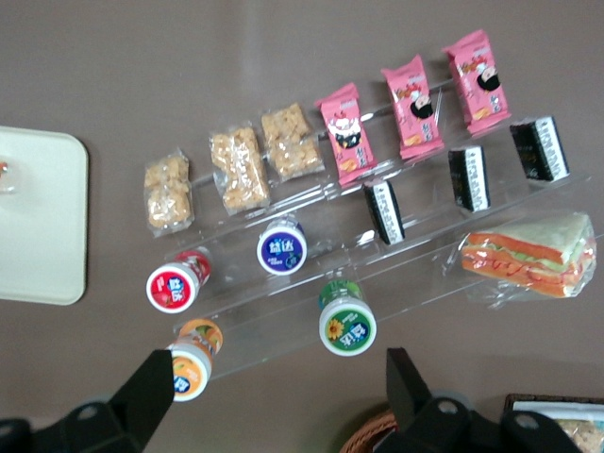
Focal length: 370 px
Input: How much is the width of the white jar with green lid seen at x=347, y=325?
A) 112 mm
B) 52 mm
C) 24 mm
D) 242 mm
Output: B
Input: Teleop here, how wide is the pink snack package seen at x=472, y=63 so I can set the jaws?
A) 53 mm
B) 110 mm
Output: A
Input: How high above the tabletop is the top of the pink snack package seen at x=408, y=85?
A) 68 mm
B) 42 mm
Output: A
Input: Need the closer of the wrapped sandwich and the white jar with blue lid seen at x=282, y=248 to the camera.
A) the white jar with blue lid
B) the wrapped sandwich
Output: B
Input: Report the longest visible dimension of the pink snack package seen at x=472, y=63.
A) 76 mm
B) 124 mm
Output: B
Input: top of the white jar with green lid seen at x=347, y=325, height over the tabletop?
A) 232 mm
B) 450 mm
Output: A
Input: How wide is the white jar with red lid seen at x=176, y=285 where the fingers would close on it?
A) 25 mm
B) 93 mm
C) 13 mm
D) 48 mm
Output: D
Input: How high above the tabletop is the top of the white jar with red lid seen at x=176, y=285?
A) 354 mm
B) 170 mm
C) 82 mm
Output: B
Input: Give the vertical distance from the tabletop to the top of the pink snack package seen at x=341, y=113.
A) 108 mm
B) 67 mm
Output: B
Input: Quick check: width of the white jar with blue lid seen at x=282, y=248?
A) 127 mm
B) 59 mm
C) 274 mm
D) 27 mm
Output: B
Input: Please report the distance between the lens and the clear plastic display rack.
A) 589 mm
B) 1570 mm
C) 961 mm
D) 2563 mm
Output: A
